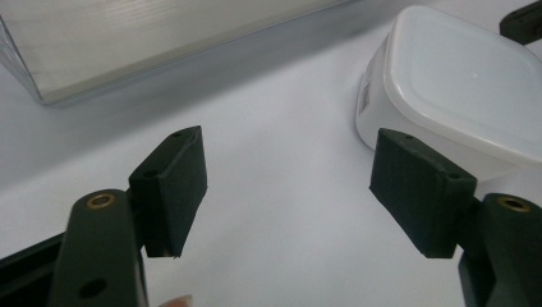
Prompt: Estimate the distance between the camera and the box near (455, 83).
Response: About 18.4 cm

Prompt: Which is the closer of the two, the spot at pixel (70, 53) or the spot at pixel (332, 92)?
Response: The spot at pixel (70, 53)

Prompt: Along the viewing direction, how far away is the spot at pixel (128, 42)?
Response: About 20.5 cm

Prompt: For this image, is the camera closer to the spot at pixel (527, 210) or not, when compared with the spot at pixel (396, 87)?
Response: Yes

Prompt: Going by depth from the camera, is the spot at pixel (341, 22) the nearer one relative to the spot at pixel (500, 55)?
Response: No

Prompt: Measure the spot at pixel (332, 92) to the box near (455, 83), straight line.
Response: About 9.2 cm

